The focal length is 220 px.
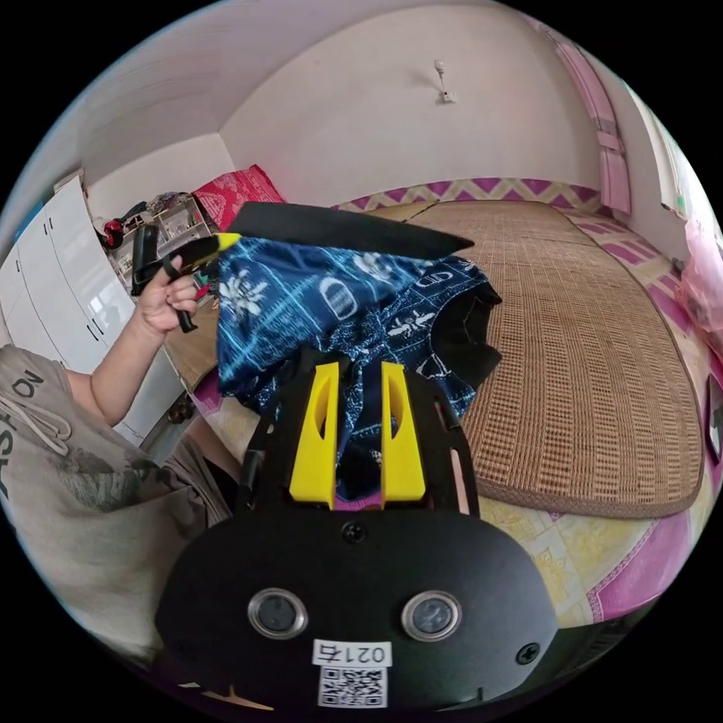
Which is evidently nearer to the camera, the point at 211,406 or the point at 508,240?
the point at 211,406

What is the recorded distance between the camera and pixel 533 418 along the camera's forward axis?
0.731ft

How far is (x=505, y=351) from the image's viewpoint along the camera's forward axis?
0.312 meters

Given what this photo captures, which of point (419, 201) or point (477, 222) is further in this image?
point (419, 201)

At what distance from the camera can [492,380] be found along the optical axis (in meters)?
0.285

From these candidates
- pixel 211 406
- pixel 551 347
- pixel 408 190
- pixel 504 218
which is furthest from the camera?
pixel 408 190

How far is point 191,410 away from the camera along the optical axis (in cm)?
197.6

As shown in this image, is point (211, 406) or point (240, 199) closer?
point (211, 406)

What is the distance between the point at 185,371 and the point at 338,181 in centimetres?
243.3

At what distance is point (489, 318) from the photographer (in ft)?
1.232

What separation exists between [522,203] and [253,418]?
7.203 feet

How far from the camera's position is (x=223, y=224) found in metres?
1.994

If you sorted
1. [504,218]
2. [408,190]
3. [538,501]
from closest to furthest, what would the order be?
1. [538,501]
2. [504,218]
3. [408,190]

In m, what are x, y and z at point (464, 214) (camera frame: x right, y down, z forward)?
(0.631, -0.910, 1.079)

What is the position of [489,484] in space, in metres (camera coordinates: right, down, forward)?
(0.141, 0.134, 0.192)

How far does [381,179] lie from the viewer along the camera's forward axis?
5.634 feet

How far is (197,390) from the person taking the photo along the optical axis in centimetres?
50.1

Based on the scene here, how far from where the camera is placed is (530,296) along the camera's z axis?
1.262 ft

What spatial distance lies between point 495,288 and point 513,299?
0.187 feet

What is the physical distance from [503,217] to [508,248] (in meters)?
0.602

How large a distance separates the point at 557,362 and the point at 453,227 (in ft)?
2.947

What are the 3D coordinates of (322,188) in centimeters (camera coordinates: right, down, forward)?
(-45.7, -200.5, 205.6)

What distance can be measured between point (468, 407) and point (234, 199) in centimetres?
318.5
